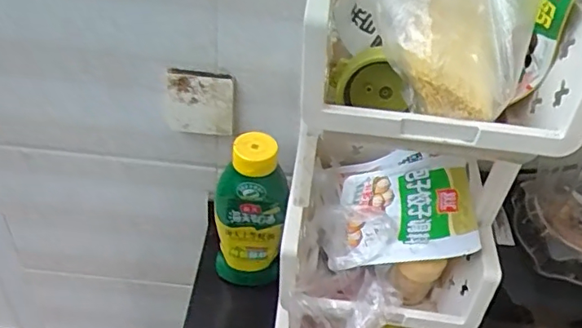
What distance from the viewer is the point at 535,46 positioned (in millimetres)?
400

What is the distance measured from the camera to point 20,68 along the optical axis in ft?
2.280

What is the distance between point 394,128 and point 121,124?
0.478 m

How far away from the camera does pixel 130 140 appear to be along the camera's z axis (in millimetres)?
758

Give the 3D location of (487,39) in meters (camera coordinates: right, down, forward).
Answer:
(0.135, -0.086, 0.372)

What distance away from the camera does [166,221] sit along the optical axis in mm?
870

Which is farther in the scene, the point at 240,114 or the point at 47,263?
the point at 47,263

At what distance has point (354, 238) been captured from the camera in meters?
0.580

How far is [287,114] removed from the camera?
0.749 m

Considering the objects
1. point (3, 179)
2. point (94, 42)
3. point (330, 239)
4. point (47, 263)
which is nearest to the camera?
point (330, 239)

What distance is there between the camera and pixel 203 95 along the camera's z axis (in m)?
0.688

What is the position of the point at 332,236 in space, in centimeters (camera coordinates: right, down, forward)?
(4.5, 7.9, 58.8)

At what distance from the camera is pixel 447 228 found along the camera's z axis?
0.532 metres

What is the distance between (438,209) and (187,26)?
1.158 feet

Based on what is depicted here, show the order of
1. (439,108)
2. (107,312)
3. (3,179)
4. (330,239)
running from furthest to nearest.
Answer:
1. (107,312)
2. (3,179)
3. (330,239)
4. (439,108)

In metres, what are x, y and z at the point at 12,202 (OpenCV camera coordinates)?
(-0.446, 0.062, 0.865)

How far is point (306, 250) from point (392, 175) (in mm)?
136

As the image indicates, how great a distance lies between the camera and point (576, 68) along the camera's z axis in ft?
1.187

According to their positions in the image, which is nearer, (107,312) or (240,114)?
(240,114)

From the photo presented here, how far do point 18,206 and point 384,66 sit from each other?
27.62 inches

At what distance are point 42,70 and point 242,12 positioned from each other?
0.272m

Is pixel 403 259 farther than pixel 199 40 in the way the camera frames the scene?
No
